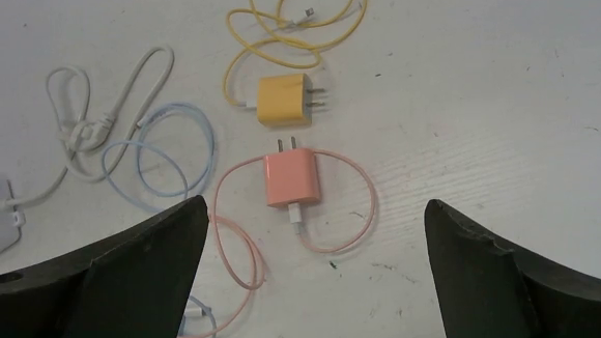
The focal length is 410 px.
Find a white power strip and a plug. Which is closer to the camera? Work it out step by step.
White power strip: at (12, 219), depth ~ 43.2 cm
Plug: at (284, 104), depth ~ 34.5 cm
Comparison: 34.5 < 43.2
Answer: plug
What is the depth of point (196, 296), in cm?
36.2
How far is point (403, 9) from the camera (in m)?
0.363
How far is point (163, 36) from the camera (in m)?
0.436
